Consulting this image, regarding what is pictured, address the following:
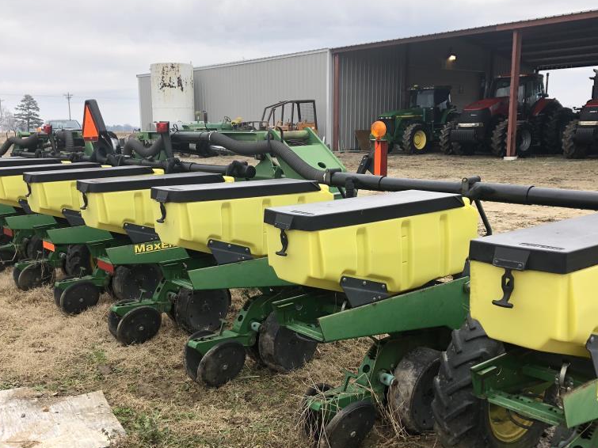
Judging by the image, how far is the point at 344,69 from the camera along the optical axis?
24308mm

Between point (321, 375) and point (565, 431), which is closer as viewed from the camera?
point (565, 431)

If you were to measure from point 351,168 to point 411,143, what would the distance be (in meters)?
4.73

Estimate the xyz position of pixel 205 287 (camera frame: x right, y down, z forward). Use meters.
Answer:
(-0.60, 0.41, 4.14)

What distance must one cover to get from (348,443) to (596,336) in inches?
52.2

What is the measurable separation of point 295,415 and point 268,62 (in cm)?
2419

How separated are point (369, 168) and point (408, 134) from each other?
16.0 metres

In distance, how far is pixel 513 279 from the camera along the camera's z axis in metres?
2.29

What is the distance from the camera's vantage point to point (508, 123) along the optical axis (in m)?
19.1

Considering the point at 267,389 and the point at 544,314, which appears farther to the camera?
the point at 267,389

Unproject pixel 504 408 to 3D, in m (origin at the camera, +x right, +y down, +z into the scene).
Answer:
(0.81, 0.72, 2.59)

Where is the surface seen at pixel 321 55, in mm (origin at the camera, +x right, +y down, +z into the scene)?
(792, -6112, 24212)

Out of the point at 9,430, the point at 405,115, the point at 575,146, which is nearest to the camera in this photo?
the point at 9,430

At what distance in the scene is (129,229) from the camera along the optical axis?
517cm

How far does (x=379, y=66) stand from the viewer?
1015 inches

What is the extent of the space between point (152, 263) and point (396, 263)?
112 inches

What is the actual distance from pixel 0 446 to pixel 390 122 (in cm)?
2072

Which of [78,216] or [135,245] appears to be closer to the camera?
[135,245]

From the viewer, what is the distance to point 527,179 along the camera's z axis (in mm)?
14080

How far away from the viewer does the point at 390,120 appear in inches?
901

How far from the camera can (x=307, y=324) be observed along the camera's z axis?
3.88 meters

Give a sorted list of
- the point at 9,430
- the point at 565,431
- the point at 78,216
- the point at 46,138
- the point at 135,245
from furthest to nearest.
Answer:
the point at 46,138, the point at 78,216, the point at 135,245, the point at 9,430, the point at 565,431

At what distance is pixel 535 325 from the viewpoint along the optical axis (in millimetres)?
2258
